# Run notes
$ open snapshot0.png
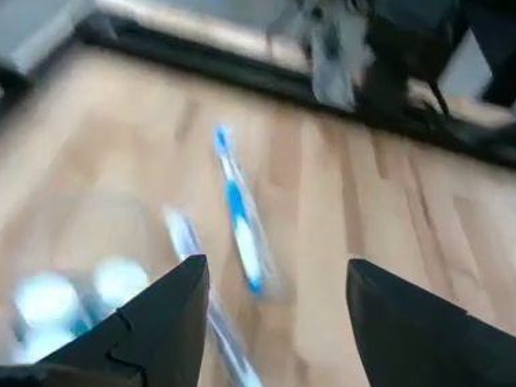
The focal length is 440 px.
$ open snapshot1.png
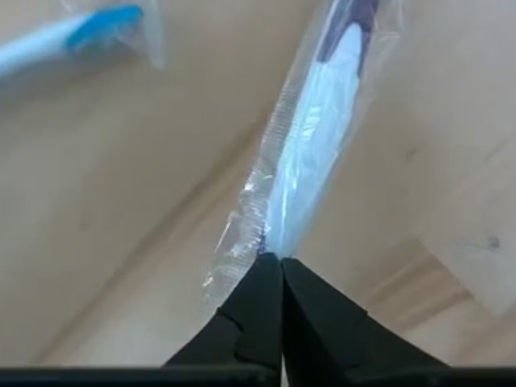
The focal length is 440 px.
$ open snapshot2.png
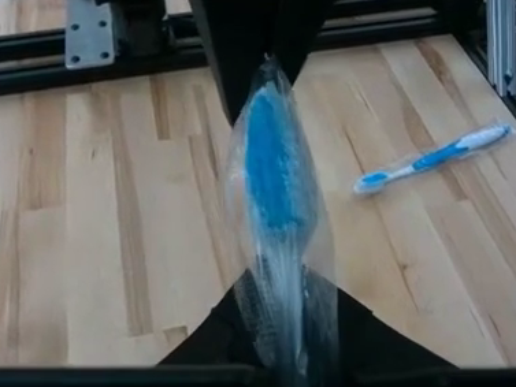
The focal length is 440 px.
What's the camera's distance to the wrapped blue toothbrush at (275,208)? 70 millimeters.
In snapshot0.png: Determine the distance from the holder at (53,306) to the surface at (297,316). 189 millimeters.
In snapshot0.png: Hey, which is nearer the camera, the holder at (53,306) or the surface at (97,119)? The holder at (53,306).
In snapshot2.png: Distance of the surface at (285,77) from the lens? 94 millimeters.
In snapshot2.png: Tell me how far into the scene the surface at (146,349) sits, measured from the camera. 317 millimeters.
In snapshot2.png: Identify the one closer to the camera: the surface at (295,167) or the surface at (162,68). The surface at (295,167).
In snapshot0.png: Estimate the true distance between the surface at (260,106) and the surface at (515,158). 331 millimeters.
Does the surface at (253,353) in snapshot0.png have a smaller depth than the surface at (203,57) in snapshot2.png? Yes.
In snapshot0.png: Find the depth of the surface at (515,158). 573 millimeters.
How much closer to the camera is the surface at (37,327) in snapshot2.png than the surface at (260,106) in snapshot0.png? 203 millimeters.
